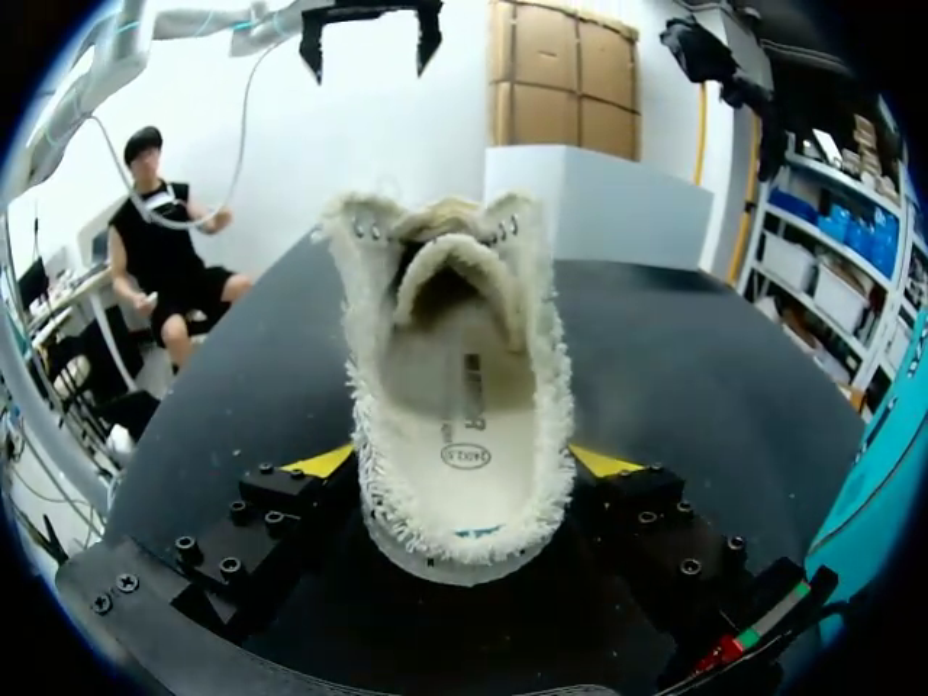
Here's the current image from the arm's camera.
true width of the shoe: 0.07 meters
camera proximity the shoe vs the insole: the insole
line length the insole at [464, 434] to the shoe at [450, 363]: 0.04 meters
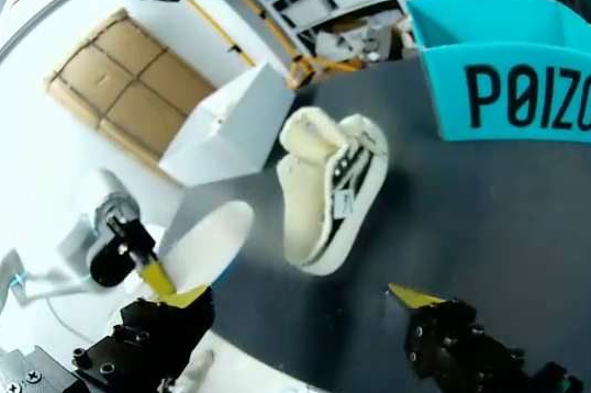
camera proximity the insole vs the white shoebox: the insole
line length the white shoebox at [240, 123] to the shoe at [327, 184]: 0.31 meters
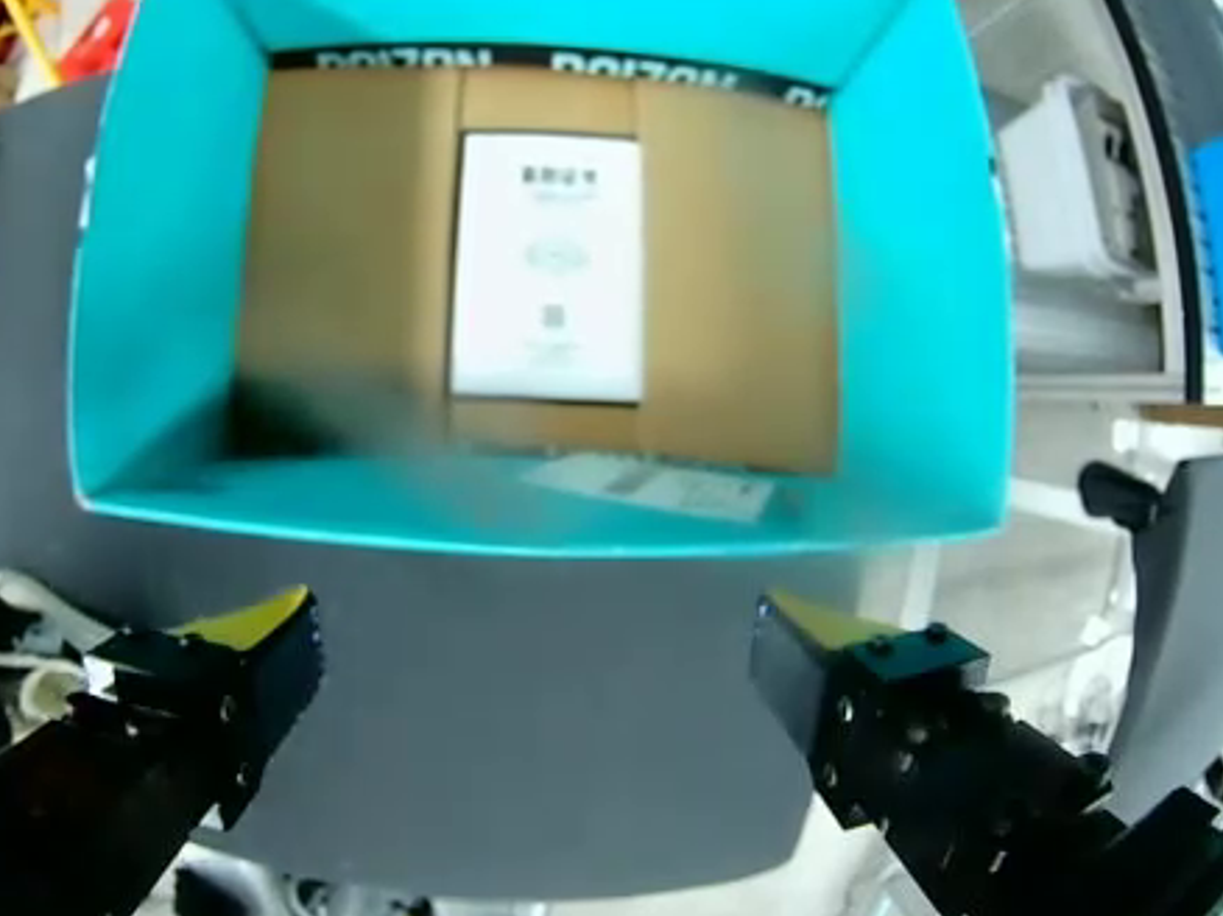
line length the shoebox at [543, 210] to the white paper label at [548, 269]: 0.04 meters
